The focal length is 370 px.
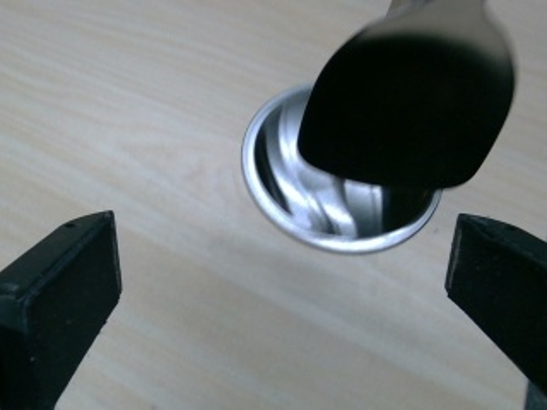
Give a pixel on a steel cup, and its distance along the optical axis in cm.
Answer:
(291, 200), 25.8 cm

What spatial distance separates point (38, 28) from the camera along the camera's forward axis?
318mm

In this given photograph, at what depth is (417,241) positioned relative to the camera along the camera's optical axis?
0.258 metres

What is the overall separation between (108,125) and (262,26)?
0.168 metres

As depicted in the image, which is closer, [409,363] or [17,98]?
[409,363]

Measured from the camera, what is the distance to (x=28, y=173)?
0.254 meters

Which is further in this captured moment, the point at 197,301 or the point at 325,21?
the point at 325,21

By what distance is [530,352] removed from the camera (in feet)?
0.246

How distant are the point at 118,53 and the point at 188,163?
131mm

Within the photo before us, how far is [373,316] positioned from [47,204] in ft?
0.751

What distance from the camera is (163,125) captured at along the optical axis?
0.281m

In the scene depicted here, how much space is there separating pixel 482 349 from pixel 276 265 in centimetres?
13.5

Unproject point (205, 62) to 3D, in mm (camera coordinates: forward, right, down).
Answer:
(315, -58, -122)

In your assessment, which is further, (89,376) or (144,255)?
(144,255)

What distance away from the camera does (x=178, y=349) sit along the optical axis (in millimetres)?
214

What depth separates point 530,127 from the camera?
12.24 inches

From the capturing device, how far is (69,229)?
80 millimetres

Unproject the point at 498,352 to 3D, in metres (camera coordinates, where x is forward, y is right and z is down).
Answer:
(0.232, 0.136, 0.090)
